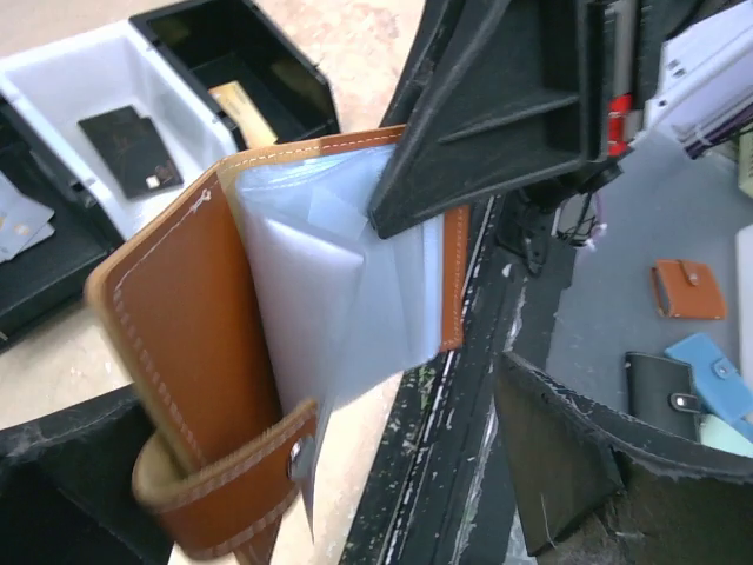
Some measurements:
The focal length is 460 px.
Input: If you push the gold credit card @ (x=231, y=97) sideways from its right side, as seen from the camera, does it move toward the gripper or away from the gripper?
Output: away from the gripper
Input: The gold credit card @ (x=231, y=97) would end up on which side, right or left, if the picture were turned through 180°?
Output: right
